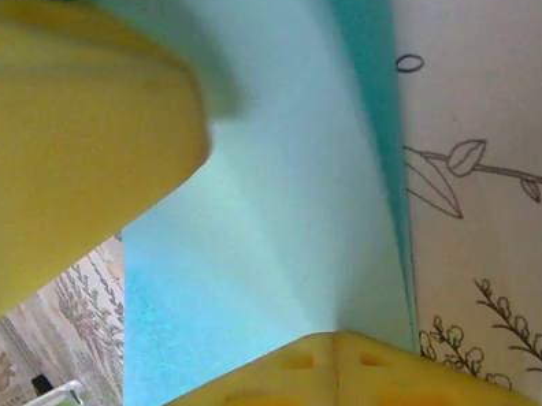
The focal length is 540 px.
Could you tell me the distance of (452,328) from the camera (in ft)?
0.233

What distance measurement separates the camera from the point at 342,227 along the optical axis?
7.7 cm

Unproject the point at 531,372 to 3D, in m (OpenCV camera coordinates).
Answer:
(0.032, 0.021, 0.063)

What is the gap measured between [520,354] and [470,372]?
0.011m

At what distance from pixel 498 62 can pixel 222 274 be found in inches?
2.96

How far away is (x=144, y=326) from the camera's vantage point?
0.514 ft

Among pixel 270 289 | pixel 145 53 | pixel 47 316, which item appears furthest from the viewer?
pixel 47 316

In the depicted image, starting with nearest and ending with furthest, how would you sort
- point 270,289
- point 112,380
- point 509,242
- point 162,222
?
point 509,242 < point 270,289 < point 162,222 < point 112,380

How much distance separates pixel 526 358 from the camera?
6.3 centimetres

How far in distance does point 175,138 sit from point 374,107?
0.094ft

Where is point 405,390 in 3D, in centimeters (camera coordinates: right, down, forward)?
(1.8, 2.5, 7.2)

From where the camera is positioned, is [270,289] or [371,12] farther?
[270,289]

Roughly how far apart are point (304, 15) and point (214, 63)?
0.071 ft

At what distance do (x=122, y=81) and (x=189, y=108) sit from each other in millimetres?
10

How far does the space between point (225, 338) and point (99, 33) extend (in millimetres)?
71

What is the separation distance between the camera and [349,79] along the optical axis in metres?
0.064

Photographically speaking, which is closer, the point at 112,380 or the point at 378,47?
the point at 378,47

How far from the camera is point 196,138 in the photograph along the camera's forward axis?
0.079 m

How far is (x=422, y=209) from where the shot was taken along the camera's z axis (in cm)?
6.6

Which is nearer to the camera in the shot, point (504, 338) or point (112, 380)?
point (504, 338)

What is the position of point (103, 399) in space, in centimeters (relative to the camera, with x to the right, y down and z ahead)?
(-9.2, 10.8, 31.8)

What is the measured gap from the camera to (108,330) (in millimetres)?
234

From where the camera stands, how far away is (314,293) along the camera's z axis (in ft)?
0.298
